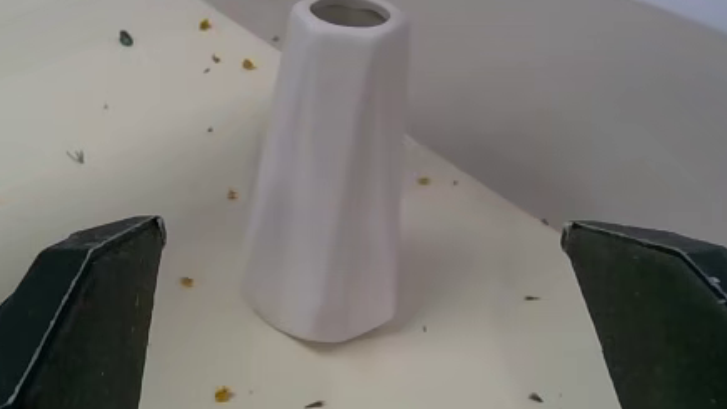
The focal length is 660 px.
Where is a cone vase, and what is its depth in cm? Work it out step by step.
Pixel: (332, 187)
Opposite edges: (260, 161), (404, 174)
Apparent size = sqrt((404 - 260)^2 + (174 - 161)^2) = 145 px
Physical size: about 6.0 cm
Depth = focal length * physical size / apparent size = 660 * 6.0 / 145 = 27.3 cm
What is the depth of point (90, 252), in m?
0.078
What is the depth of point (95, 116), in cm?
44.2
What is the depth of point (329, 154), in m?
0.254
